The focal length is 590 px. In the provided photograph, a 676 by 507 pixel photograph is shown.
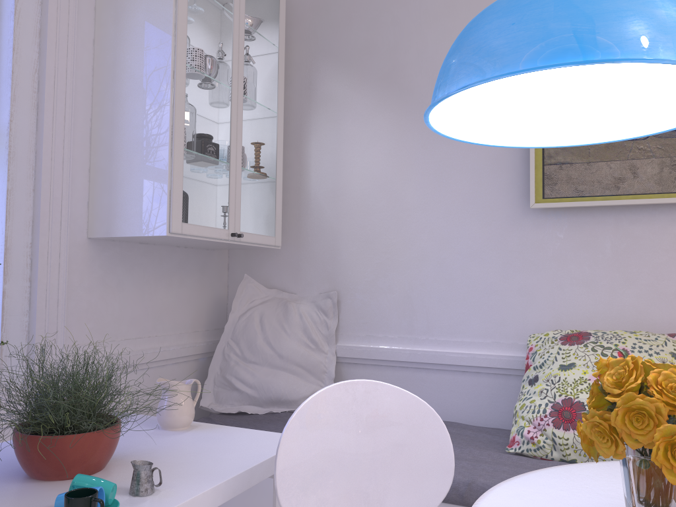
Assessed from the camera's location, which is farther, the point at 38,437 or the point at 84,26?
the point at 84,26

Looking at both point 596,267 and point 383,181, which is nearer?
point 596,267

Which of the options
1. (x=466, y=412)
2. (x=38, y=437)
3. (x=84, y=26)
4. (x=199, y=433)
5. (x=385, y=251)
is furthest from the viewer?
(x=385, y=251)

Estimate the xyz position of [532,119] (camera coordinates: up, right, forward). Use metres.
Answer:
(0.33, 0.47, 1.42)

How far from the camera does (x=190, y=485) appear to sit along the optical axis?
1.30 metres

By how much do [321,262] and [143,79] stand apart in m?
1.18

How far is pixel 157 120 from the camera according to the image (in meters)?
2.14

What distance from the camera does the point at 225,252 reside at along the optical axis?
309 cm

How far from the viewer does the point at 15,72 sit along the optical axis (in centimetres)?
202

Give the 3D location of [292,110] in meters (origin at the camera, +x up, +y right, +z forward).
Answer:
(0.73, -0.24, 3.00)

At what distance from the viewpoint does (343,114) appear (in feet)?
9.46

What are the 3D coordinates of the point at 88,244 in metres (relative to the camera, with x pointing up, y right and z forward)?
(0.03, -0.96, 2.26)

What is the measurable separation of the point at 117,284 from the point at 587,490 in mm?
1869

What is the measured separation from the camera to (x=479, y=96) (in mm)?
1373

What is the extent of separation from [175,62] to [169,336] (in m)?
1.21

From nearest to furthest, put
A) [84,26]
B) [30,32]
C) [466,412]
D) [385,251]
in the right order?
[30,32] → [84,26] → [466,412] → [385,251]

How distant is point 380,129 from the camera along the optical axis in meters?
2.80

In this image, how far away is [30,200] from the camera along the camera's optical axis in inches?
81.6

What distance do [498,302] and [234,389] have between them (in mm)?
1253

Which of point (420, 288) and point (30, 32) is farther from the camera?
point (420, 288)

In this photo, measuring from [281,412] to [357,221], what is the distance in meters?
0.95

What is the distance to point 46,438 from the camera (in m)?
1.29

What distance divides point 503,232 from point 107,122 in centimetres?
168
